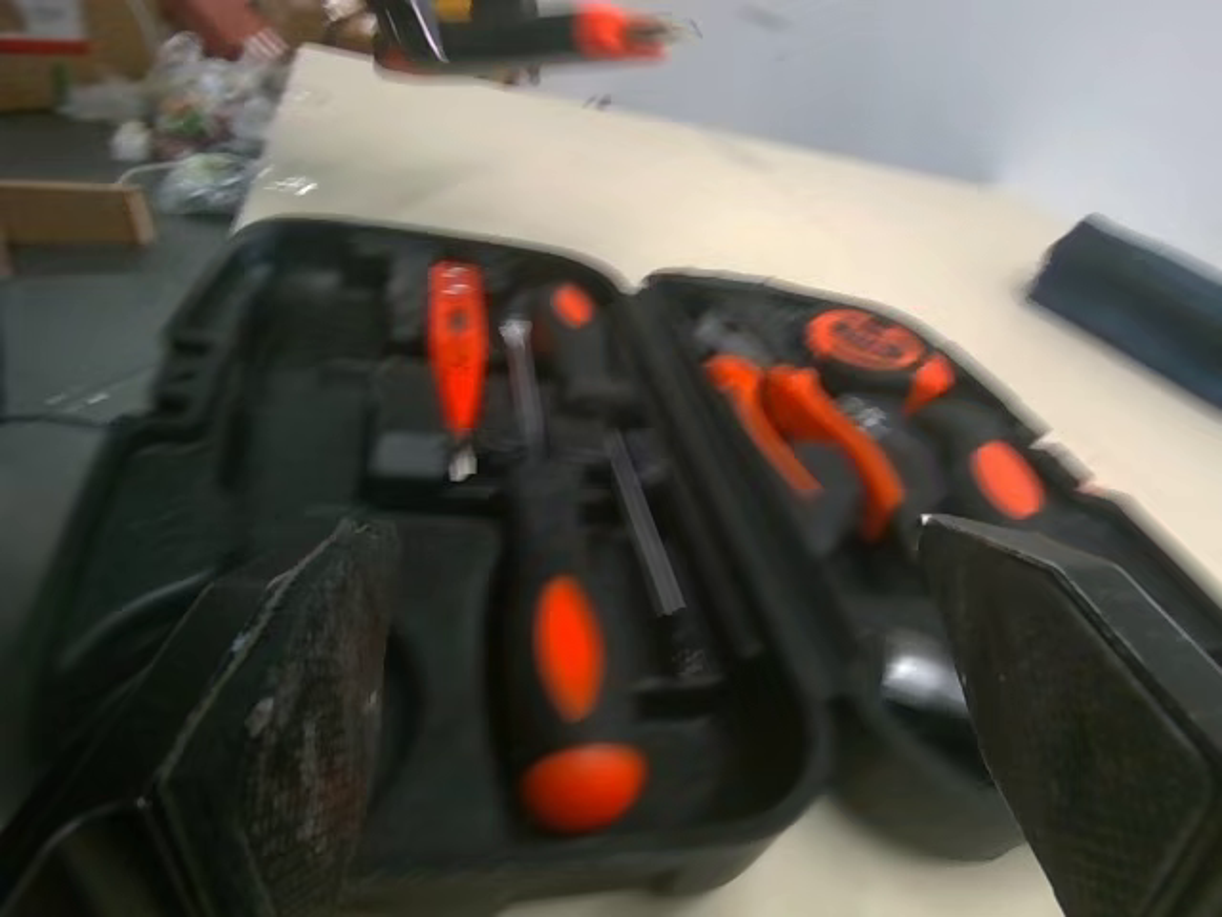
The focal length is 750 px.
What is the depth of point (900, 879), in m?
0.148
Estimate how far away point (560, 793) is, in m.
0.130
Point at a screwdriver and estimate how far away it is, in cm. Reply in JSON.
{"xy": [455, 285], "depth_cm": 27.1}
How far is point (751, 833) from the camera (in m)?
0.119
